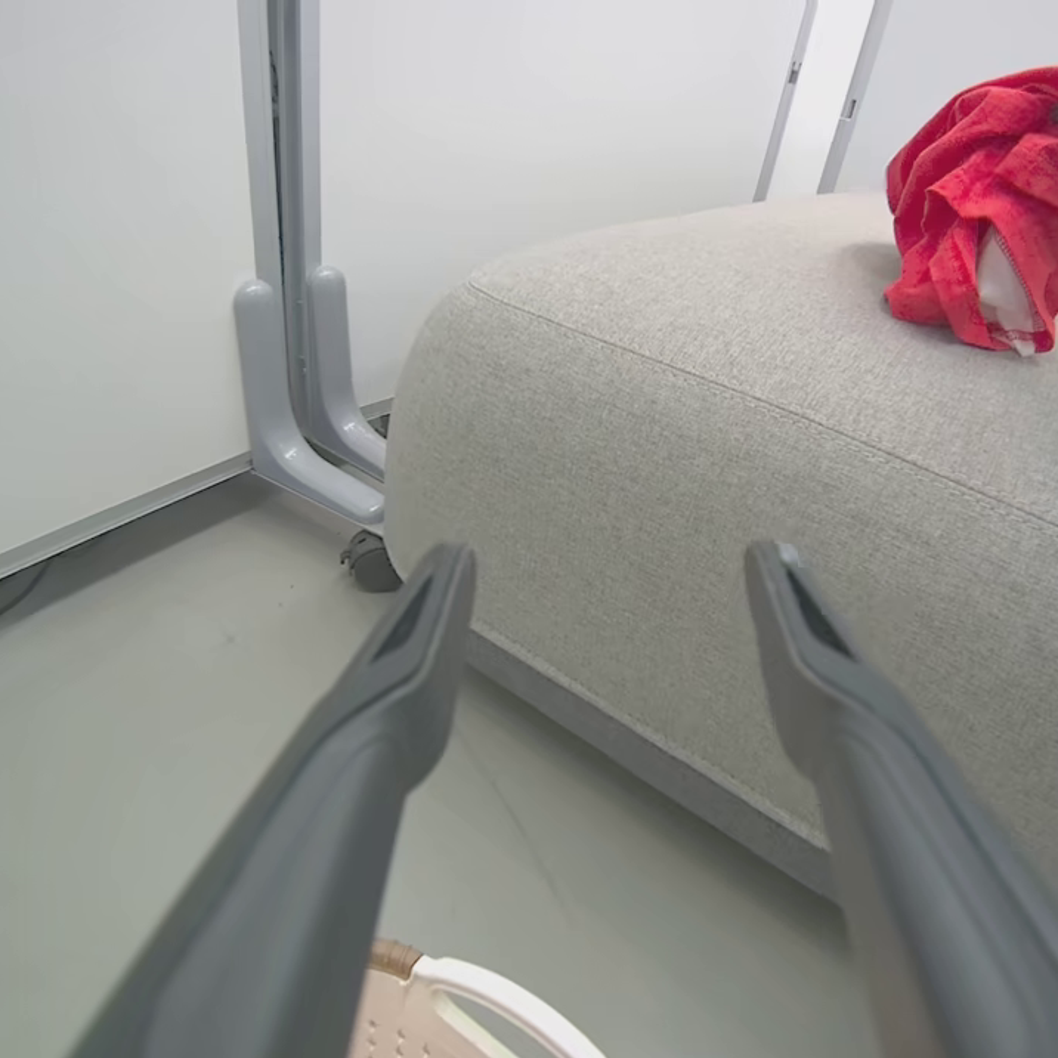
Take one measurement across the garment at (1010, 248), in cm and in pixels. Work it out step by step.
Actual span ≈ 14.1 cm
Edge pixels: (1009, 347), (1012, 75)
Span in the image = √((1012 − 1009)² + (347 − 75)²) = 272 px
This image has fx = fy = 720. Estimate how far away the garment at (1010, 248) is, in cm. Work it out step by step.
Distance from the camera = focal length × actual span / span in the image = 720 × 14.1 / 272 = 37.3 cm
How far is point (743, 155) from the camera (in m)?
1.36
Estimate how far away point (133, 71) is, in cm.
47.2
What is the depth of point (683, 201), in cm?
123.4
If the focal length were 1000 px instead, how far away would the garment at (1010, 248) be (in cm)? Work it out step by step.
Distance from the camera = focal length × actual span / span in the image = 1000 × 14.1 / 272 = 51.8 cm
